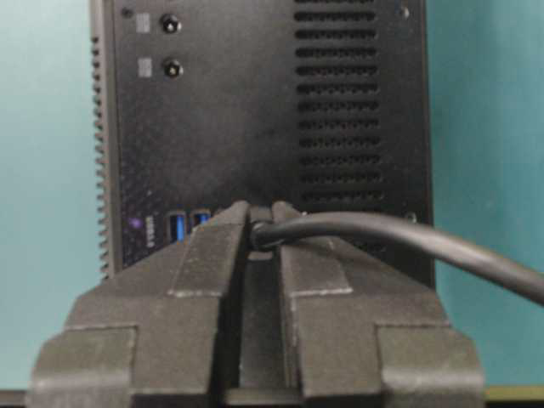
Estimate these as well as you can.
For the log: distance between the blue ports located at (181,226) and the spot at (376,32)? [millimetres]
99
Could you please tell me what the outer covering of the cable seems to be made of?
Rubber or soft plastic
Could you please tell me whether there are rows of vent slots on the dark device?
Yes, the dark device has rows of vent slots.
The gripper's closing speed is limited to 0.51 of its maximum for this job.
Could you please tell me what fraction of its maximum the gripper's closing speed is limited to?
The closing speed is limited to 0.51 of its maximum.
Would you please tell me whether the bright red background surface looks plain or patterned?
It's plain, but teal rather than red.
